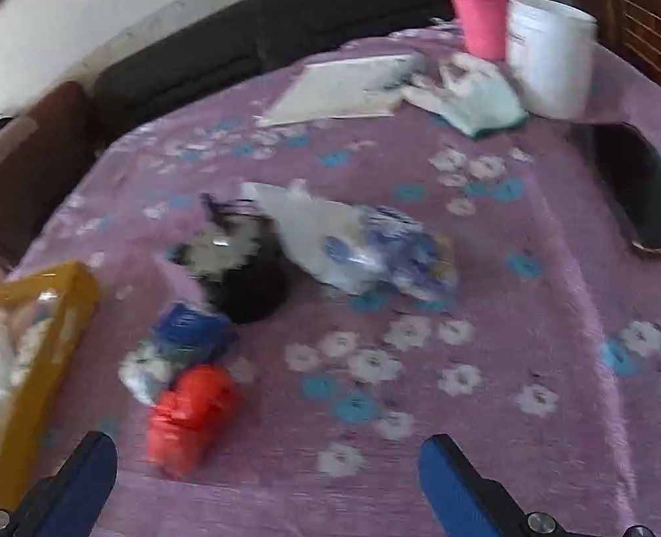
Please tell me the depth of the surface at x=57, y=460 as seen from the camera.

Approximately 23.2 cm.

Checking: how far is the surface at x=19, y=20 from my camera right now?

Approximately 129.3 cm.

Tell me how far it is between the surface at x=76, y=305 and the surface at x=57, y=460.

Approximately 15.4 cm.

Nearer to camera: the surface at x=76, y=305, or the surface at x=289, y=25?

The surface at x=76, y=305.

Which sits closer to the camera, the surface at x=41, y=45 or the surface at x=315, y=382, in this frame?

The surface at x=315, y=382.

How far is the surface at x=315, y=382 to the surface at x=289, y=25?

Approximately 143.5 cm.

